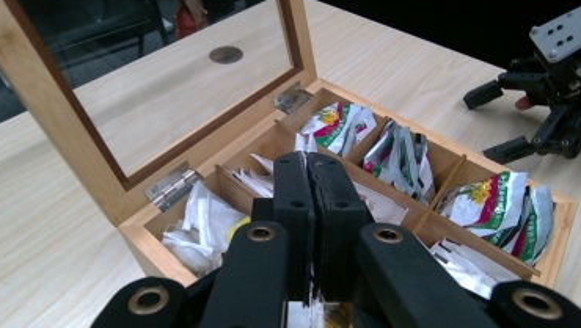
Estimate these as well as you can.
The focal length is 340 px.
Prompt: Can you tell how far pixel [393, 137] is from the camera? Tell me briefly.
Response: Pixel [393, 137] sits about 290 millimeters away.

Prompt: depth of pixel [289, 5]
Tell me briefly.
Response: Roughly 294 millimeters from the viewpoint.

Prompt: How far into the scene is pixel [226, 146], counting from the camera? Tell me briefly.
Response: It's 272 millimeters away.

Prompt: Is pixel [401, 248] farther from the camera than pixel [164, 16], or is it the other way around? Tell me briefly.
Response: Pixel [164, 16] is more distant.

Prompt: Can you tell how far pixel [88, 121] is from the camera? Tell me briefly.
Response: I'd estimate 195 millimeters.

Prompt: How far is pixel [226, 146] located from pixel [131, 109]? Tell me briefly.
Response: Close to 79 millimeters.

